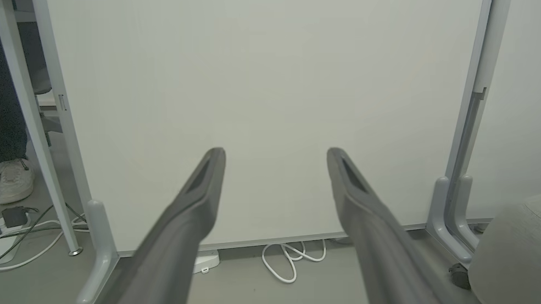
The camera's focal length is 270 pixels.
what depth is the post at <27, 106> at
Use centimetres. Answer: 73.4
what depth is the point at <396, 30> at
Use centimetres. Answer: 59.5
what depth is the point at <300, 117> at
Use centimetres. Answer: 65.9
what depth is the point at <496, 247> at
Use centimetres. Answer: 50.0
